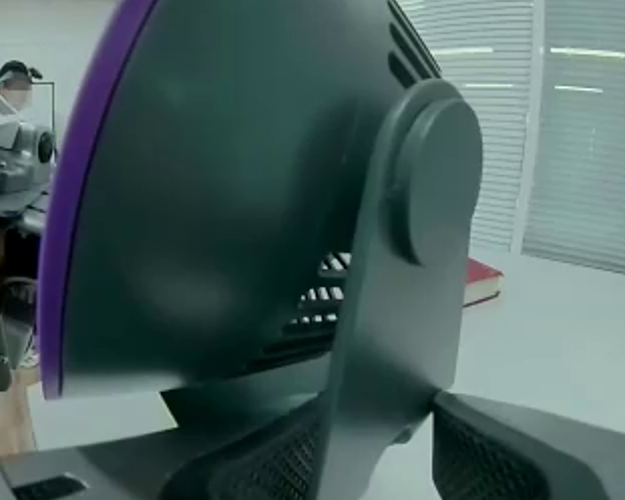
The camera sees point (525, 272) at a depth of 63 centimetres.
Of point (410, 472) and point (505, 318), the one with the larger depth is point (505, 318).
Point (575, 91) lies at roughly 56 centimetres from the camera.
The estimated depth of point (173, 87) from the camera is 5 centimetres.
Relative to the camera, point (463, 71) sits at a depth of 75 centimetres.
The distance between the lens and point (555, 73) is 58 centimetres.
As the crow flies, point (410, 472) to point (525, 272) is 61 centimetres.
